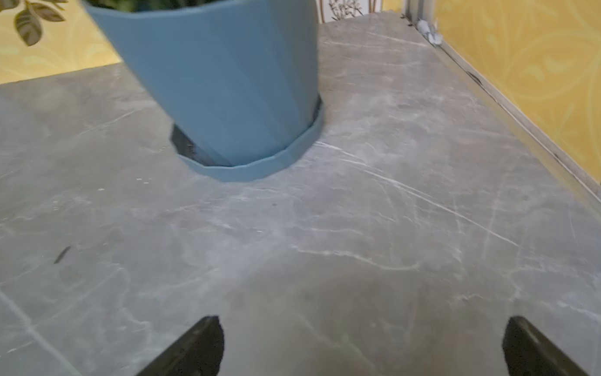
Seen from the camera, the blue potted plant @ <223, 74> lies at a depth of 18 centimeters.
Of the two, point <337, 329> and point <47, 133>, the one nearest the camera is point <337, 329>.
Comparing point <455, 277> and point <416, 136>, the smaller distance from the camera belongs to point <455, 277>.
